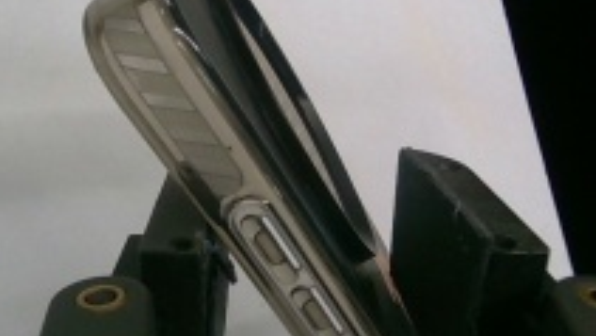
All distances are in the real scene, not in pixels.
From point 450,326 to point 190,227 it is 4.1cm.
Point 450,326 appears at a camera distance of 9.2cm.
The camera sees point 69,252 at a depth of 17.9cm.
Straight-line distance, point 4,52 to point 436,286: 14.4cm.
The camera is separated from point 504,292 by 8.3cm.
